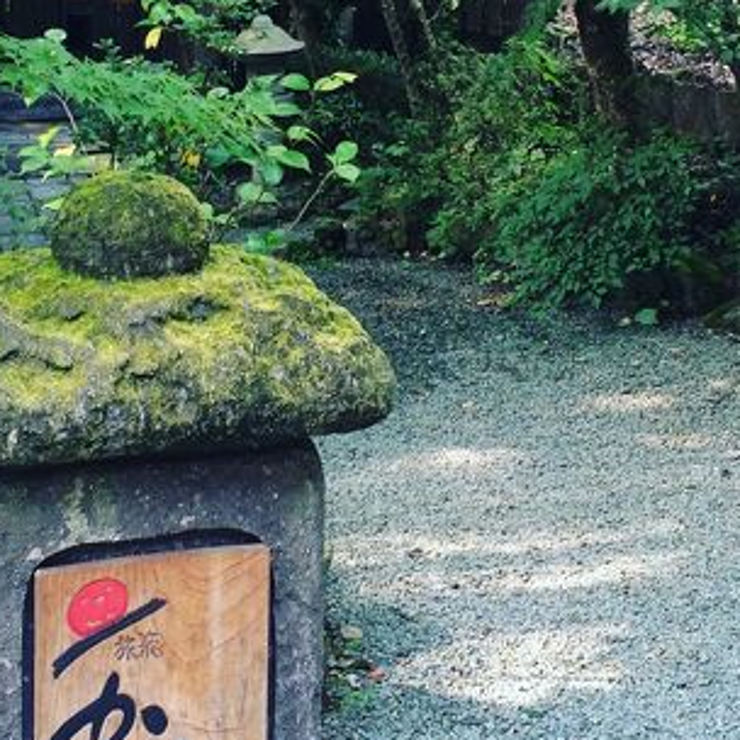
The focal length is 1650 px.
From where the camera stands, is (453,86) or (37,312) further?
(453,86)

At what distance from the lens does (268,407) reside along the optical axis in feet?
7.85

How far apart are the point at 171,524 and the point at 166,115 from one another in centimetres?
182

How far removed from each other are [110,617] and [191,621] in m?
0.12

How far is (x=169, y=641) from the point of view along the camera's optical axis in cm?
253

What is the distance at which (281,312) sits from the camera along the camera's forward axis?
2.49 m

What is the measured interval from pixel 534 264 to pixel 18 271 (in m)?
6.89

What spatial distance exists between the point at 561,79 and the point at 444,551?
16.0ft

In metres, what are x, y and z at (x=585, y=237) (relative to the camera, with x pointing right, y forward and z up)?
(1.20, 9.23, 0.74)

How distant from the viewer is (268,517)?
255cm

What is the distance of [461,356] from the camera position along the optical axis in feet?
28.5

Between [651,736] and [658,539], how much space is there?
1603 millimetres

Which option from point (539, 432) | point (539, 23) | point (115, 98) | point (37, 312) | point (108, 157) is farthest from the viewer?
point (539, 23)

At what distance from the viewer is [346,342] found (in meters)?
2.49

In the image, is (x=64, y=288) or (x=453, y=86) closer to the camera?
(x=64, y=288)

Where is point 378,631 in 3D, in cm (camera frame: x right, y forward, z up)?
(3, 565, -89)

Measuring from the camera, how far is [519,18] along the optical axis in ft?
37.3

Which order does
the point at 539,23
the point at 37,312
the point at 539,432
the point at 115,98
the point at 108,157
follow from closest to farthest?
the point at 37,312, the point at 115,98, the point at 108,157, the point at 539,432, the point at 539,23

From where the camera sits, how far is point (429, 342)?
8891mm

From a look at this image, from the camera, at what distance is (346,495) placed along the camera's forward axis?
6975 millimetres

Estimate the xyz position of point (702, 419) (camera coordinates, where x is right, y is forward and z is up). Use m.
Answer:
(1.54, 7.72, -0.23)

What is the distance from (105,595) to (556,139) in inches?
309
